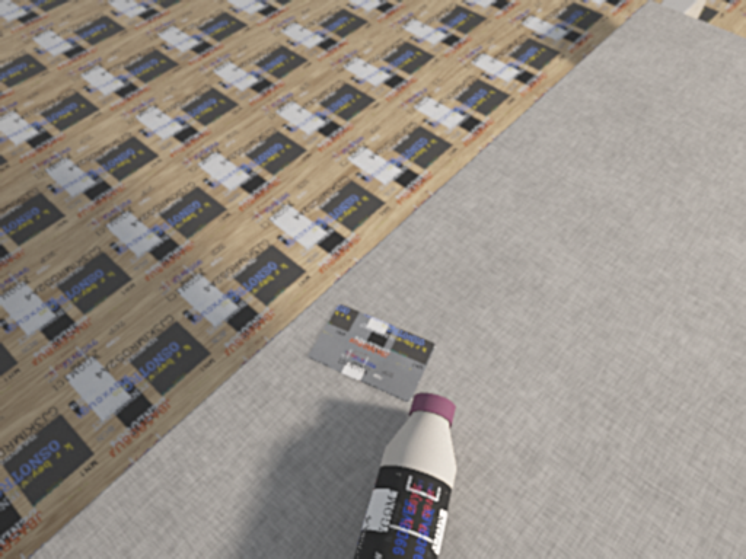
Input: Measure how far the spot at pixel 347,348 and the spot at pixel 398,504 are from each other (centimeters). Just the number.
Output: 13.7
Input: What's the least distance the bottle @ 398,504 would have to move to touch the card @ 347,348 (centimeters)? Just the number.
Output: 1.5
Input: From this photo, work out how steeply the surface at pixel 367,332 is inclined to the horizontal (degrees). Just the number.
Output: 0
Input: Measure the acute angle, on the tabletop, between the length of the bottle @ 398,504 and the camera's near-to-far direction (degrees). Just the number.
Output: 16
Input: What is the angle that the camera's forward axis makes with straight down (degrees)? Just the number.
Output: 33
